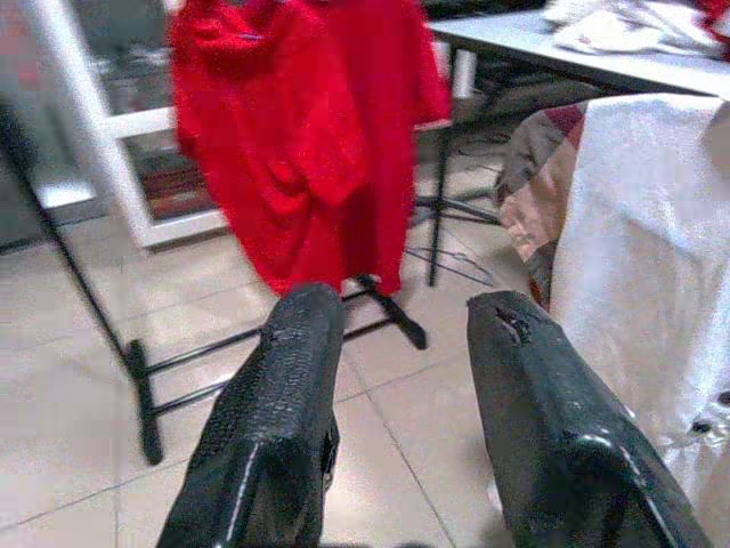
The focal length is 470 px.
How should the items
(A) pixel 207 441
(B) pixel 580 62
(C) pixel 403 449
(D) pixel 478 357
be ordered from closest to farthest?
(A) pixel 207 441 → (D) pixel 478 357 → (B) pixel 580 62 → (C) pixel 403 449

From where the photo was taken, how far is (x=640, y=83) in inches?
23.25

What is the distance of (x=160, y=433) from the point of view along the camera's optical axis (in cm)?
100.7

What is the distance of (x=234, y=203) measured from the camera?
99.5 centimetres

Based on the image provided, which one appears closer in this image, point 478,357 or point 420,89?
point 478,357

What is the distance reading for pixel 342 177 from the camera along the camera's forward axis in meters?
0.88

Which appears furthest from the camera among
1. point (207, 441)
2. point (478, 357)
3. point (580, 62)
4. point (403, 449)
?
point (403, 449)

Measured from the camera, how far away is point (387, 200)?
3.221ft

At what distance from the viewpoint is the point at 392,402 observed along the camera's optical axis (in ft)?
3.42

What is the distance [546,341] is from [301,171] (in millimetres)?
826

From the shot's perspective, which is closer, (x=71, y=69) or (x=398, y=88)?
(x=398, y=88)

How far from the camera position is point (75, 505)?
2.940 feet

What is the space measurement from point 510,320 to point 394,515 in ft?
2.90

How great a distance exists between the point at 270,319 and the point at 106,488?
3.483ft

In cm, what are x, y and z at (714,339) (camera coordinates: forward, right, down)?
(27.6, 20.6, 4.0)

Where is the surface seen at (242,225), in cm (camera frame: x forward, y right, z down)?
(103.0, -28.0, -10.4)

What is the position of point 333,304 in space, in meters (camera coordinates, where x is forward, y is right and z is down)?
(0.088, -0.007, 0.006)

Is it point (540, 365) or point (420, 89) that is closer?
point (540, 365)

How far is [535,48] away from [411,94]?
0.716ft

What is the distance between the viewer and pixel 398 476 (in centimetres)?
90.6

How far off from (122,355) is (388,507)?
637 millimetres

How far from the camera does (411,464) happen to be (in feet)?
3.04
